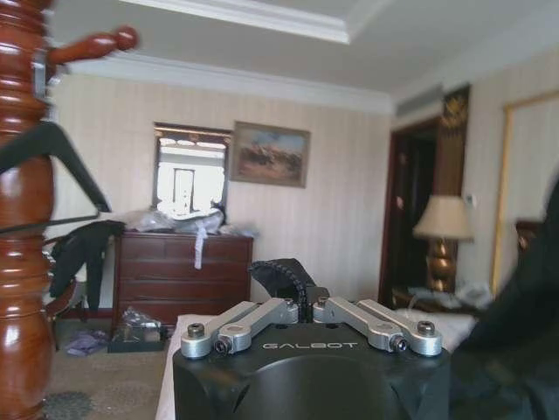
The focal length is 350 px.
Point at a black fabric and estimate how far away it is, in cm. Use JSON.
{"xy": [82, 247], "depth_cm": 249.2}
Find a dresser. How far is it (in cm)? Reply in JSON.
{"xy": [158, 280], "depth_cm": 296.4}
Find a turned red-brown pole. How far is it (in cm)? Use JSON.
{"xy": [26, 185], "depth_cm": 42.4}
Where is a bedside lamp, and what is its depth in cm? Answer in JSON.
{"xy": [443, 223], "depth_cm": 253.4}
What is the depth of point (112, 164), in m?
3.278
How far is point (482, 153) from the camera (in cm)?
263.2
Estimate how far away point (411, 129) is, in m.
3.516
